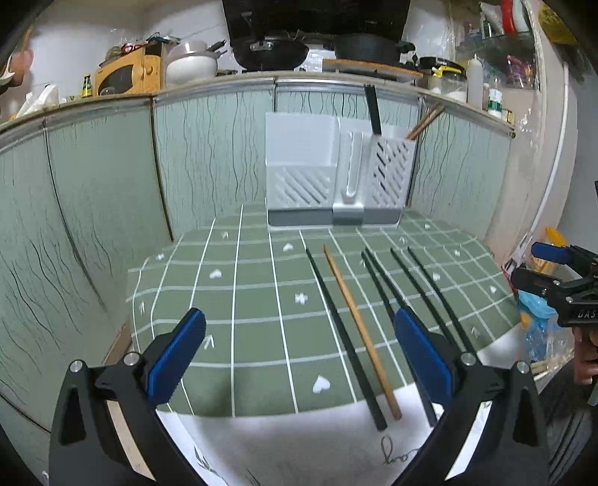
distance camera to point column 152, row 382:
5.6 centimetres
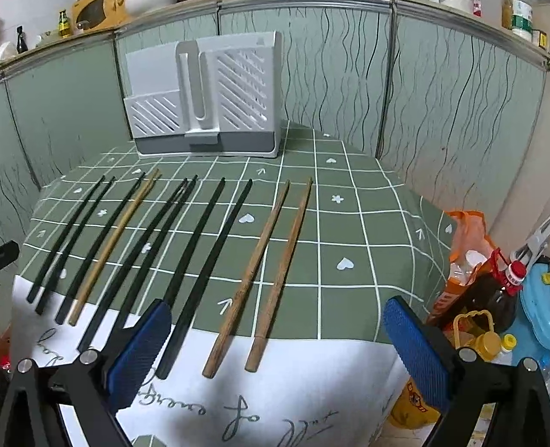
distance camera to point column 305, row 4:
46.6 centimetres
